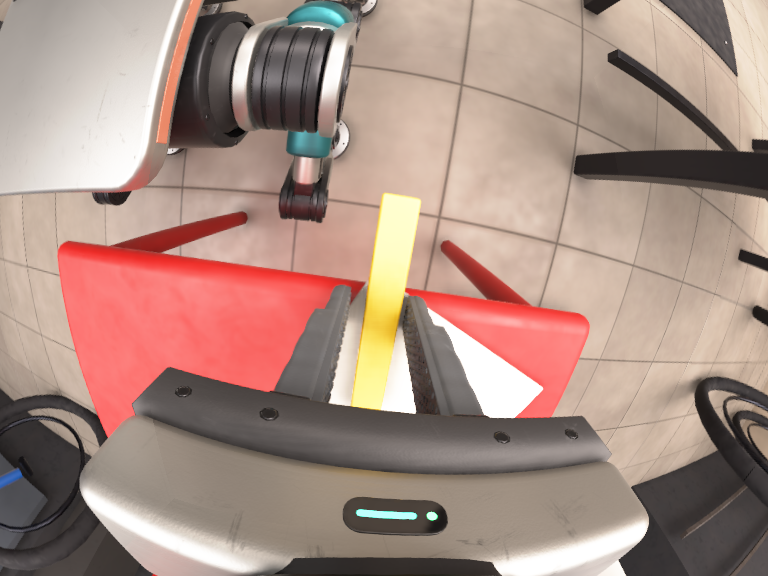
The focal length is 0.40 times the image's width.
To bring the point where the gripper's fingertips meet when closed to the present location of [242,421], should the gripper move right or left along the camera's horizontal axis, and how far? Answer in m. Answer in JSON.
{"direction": "left", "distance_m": 0.028}

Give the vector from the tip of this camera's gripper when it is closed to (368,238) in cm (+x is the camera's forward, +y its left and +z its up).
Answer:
(44.7, 2.8, 11.8)

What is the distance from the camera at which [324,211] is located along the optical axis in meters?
0.433

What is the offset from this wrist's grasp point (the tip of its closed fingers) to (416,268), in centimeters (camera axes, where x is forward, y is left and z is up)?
(46.9, -7.6, 5.6)

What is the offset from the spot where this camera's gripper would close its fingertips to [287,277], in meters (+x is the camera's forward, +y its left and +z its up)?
(0.005, 0.064, 0.020)

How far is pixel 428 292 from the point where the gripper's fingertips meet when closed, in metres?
0.042

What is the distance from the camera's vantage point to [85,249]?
198mm

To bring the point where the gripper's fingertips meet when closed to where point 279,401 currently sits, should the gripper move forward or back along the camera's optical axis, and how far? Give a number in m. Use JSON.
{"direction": "back", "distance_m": 0.136}

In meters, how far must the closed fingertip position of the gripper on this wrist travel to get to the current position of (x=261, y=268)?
0.091

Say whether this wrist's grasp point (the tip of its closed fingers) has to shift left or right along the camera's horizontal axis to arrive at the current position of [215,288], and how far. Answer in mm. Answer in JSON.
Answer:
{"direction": "left", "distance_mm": 120}

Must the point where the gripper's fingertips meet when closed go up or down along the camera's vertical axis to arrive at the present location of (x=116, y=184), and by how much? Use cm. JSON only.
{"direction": "up", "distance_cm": 7.5}

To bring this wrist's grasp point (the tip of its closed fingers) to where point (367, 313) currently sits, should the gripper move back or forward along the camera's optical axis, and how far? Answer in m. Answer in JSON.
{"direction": "back", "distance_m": 0.021}

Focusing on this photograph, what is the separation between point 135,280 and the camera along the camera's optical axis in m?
0.203

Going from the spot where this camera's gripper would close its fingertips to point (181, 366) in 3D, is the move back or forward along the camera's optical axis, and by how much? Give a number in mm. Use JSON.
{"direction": "forward", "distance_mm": 21}

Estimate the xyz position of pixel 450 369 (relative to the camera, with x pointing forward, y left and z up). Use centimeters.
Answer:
(12.1, -2.7, -3.3)

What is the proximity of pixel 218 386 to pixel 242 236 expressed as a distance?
65.3cm

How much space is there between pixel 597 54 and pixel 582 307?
0.688 m

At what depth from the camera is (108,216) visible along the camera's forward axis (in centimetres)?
60.9

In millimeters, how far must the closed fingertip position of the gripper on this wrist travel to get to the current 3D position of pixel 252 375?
120

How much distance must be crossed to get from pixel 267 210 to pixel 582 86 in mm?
811
